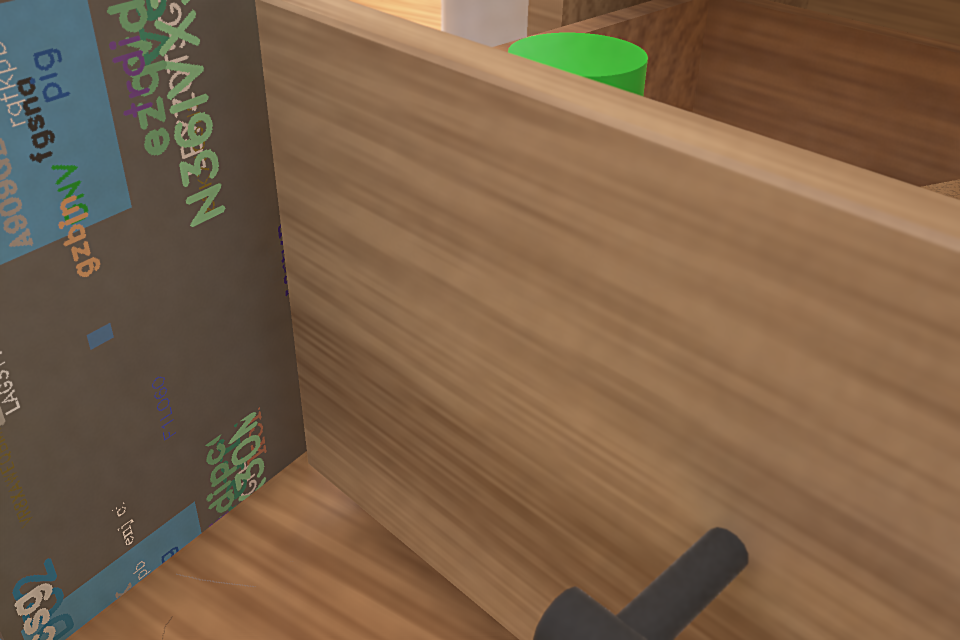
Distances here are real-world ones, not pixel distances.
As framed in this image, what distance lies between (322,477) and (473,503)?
86 mm

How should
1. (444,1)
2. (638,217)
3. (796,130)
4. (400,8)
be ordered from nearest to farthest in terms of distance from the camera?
(638,217), (796,130), (444,1), (400,8)

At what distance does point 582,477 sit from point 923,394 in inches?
2.71

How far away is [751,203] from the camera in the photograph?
0.120m

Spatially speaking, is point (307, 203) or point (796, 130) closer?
point (307, 203)

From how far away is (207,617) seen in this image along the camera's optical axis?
0.756 feet

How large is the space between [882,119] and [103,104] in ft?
0.672

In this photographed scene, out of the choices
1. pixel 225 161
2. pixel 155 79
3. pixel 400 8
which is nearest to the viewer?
pixel 155 79

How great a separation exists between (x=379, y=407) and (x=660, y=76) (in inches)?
5.58

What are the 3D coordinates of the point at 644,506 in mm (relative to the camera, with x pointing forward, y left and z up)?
(159, -28, -32)

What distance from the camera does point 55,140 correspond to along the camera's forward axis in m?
0.177

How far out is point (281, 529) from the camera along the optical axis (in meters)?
0.255

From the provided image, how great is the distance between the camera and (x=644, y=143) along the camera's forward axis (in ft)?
0.423

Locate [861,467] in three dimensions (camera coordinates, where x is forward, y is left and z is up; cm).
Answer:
(12.4, -5.1, -2.0)

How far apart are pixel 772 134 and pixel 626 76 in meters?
0.116

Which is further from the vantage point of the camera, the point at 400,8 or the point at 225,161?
the point at 400,8

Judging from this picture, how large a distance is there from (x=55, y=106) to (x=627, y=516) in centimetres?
13.1

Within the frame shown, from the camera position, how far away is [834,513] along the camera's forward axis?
0.130 metres

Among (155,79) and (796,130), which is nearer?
(155,79)

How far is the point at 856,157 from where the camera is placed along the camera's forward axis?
271 mm

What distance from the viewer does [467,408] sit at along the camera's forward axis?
187 mm

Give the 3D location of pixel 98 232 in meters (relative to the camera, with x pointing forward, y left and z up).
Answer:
(0.192, 0.080, 0.018)

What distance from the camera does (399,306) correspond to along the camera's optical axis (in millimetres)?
191
